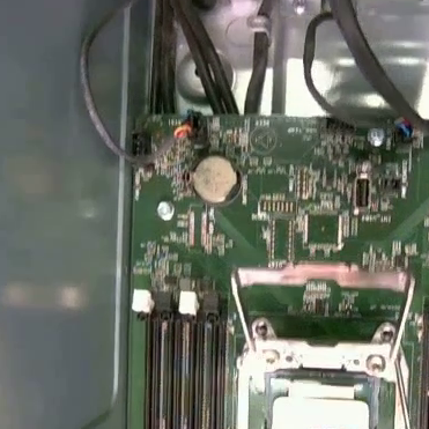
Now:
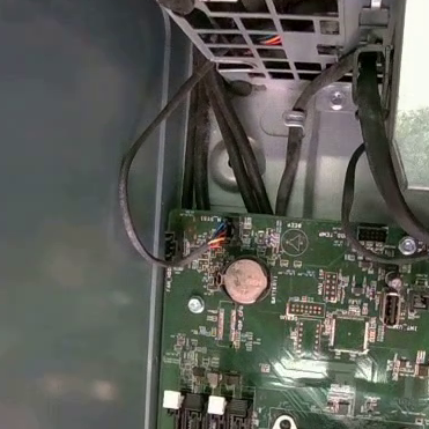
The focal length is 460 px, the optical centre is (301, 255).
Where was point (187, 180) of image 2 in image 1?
[154, 93]
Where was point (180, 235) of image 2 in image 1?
[148, 140]
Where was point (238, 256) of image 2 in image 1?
[207, 156]
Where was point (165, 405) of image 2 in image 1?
[135, 308]
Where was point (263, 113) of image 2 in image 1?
[228, 25]
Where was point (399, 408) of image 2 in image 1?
[378, 304]
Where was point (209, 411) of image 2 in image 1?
[181, 310]
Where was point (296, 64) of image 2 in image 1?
out of view
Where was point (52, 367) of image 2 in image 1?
[7, 217]
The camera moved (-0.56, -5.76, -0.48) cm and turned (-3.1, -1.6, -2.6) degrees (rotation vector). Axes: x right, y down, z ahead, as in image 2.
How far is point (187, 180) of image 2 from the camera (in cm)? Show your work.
Same point in image 1: (154, 93)
Lens distortion: small
Without the rotation = (154, 93) rotated by (3.1, 1.6, 2.6) degrees = (173, 60)
Parallax in y = 60 - 180 = -120 px
Pixels from centre = 60 - 255 = -195 px
Depth = (focal length · move down - pixels from centre · move ahead) / parallax = (460 · (-5.76) - (-195) · (-0.48)) / (-120) = (-2649.6 - 93.6) / (-120) = -2743.2 / (-120) = 22.9 cm
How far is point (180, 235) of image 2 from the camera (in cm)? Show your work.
Same point in image 1: (148, 140)
Lens distortion: small
Without the rotation = (148, 140) rotated by (3.1, 1.6, 2.6) degrees = (166, 108)
Parallax in y = 108 - 235 = -127 px
Pixels from centre = 108 - 255 = -147 px
Depth = (focal length · move down - pixels from centre · move ahead) / parallax = (460 · (-5.76) - (-147) · (-0.48)) / (-127) = (-2649.6 - 70.56) / (-127) = -2720.16 / (-127) = 21.4 cm
